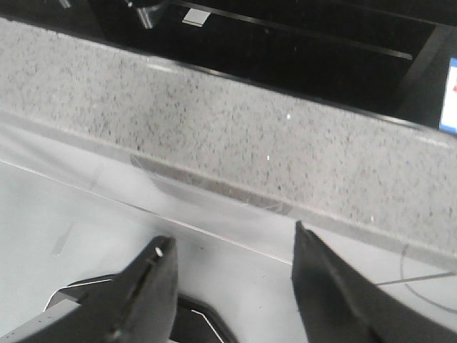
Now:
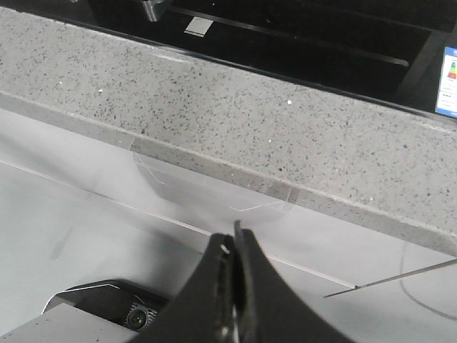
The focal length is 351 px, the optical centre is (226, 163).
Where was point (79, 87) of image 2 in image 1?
[73, 101]
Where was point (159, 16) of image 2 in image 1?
[155, 22]
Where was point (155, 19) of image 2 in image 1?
[150, 26]
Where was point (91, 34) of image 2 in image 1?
[84, 45]
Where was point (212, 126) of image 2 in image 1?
[209, 142]
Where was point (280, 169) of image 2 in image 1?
[279, 187]
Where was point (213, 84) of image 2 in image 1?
[210, 98]
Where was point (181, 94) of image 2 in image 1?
[177, 109]
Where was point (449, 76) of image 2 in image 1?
[454, 89]
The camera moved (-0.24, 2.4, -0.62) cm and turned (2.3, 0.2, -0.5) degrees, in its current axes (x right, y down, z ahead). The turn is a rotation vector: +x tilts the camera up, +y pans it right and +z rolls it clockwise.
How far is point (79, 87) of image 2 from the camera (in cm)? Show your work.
Match in image 1: (73, 101)
Lens distortion: small
With the camera's turn undone = (73, 101) rotated by (-2.3, -0.2, 0.5) degrees = (73, 114)
Shift in y = 114 − 87 = 27 px
Pixels from centre = 114 − 163 = -49 px
Depth = (focal length × move down − pixels from centre × move ahead) ÷ shift = (351 × 2.4 − (-49) × (-0.62)) ÷ 27 = (842.4 − 30.38) ÷ 27 = 812.02 ÷ 27 = 30.1 cm
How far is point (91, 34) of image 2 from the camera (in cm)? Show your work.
Match in image 1: (84, 45)
Lens distortion: small
With the camera's turn undone = (84, 45) rotated by (-2.3, -0.2, 0.5) degrees = (85, 59)
Shift in y = 59 − 34 = 25 px
Pixels from centre = 59 − 163 = -104 px
Depth = (focal length × move down − pixels from centre × move ahead) ÷ shift = (351 × 2.4 − (-104) × (-0.62)) ÷ 25 = (842.4 − 64.48) ÷ 25 = 777.92 ÷ 25 = 31.1 cm
